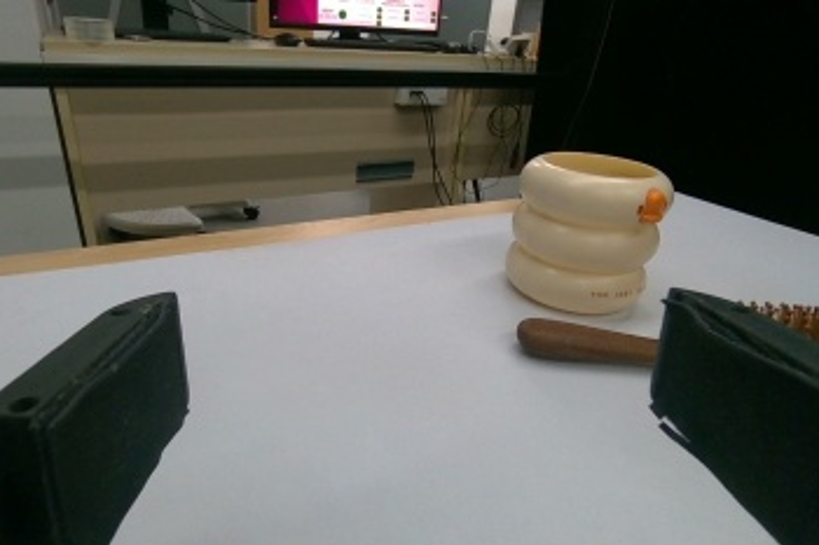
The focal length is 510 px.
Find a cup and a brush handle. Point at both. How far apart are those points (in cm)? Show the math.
Cup: at (586, 235), depth ~ 33.3 cm
Brush handle: at (583, 342), depth ~ 29.9 cm
Offset across the image ~ 6.9 cm
Depth offset = 33.3 - 29.9 = 3.4 cm
Total distance = sqrt(offset across the image**2 + depth offset**2) = sqrt(6.9**2 + 3.4**2) = 7.7 cm
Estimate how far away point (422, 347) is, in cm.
31.4
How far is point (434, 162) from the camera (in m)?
1.72
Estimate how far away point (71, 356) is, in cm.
6.8
